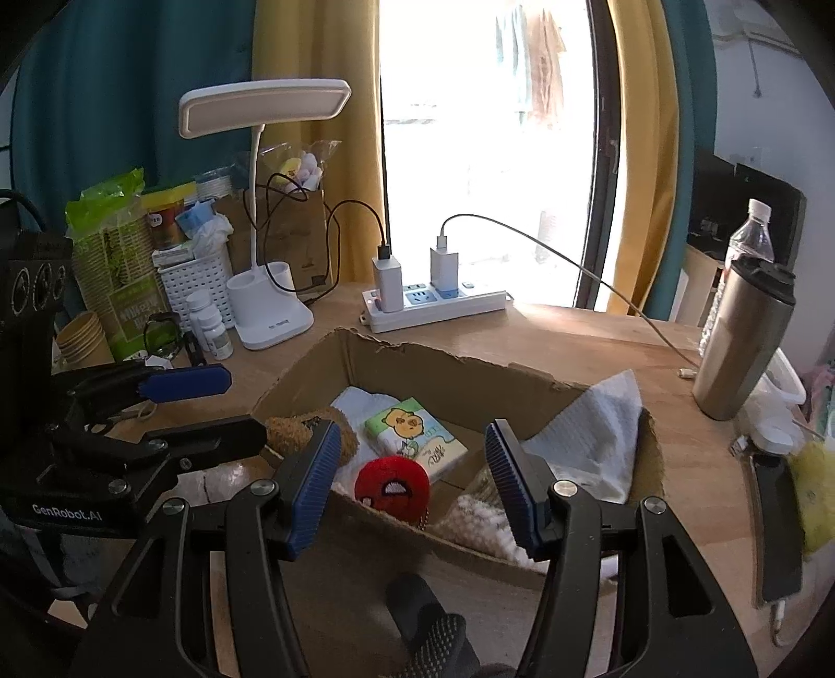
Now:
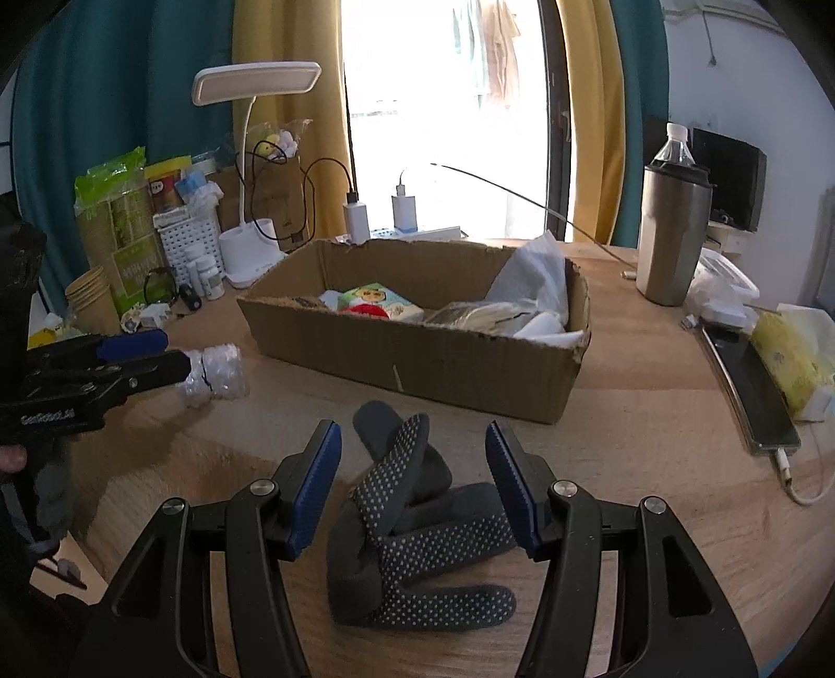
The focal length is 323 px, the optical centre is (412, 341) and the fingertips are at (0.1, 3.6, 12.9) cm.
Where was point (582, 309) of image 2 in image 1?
[656, 483]
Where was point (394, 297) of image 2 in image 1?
[433, 426]
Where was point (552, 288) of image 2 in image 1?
[621, 447]
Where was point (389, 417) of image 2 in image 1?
[421, 590]
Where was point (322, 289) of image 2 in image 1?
[345, 383]
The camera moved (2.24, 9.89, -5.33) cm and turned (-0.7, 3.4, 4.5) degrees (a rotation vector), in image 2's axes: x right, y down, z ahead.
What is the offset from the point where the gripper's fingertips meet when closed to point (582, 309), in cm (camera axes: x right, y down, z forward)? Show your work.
Match in image 1: (656, 483)
Lens distortion: too large to triangulate
Estimated depth ≈ 19.2 cm
Right of the camera ≈ 11.3 cm
Down from the camera ≈ -2.2 cm
From the fingertips = (right, down, depth) - fingertips = (11.3, -2.2, 19.2) - (0.1, 3.6, 12.9) = (11.2, -5.8, 6.3) cm
Would closing now pinch that exact spot? no
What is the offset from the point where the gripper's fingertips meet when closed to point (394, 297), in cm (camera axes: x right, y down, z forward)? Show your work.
Match in image 1: (433, 426)
Lens distortion: small
With the camera's turn undone = (433, 426) rotated by (0.7, -3.4, -4.5) degrees = (420, 420)
Disparity in y = 420 - 297 = 123 px
Pixels from centre = 420 - 341 = 79 px
Depth = (focal length · move down - pixels from centre · move ahead) / disparity = (323 · 9.89 - 79 · (-5.33)) / 123 = (3194.47 - (-421.07)) / 123 = 3615.54 / 123 = 29.4 cm
Right of the camera = (x - centre x) · depth / focal length = (394 - 412) · 29.4 / 323 = -1.6 cm
Down from the camera = (y - centre y) · depth / focal length = (297 - 341) · 29.4 / 323 = -4.0 cm
From the fingertips = (right, down, depth) - fingertips = (-1.6, -4.0, 29.4) - (0.1, 3.6, 12.9) = (-1.7, -7.6, 16.5) cm
Would closing now pinch that exact spot? no
